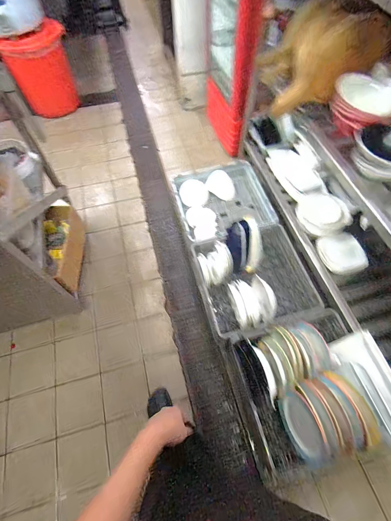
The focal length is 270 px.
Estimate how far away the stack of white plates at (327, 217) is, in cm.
132.6
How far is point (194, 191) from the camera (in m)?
1.54
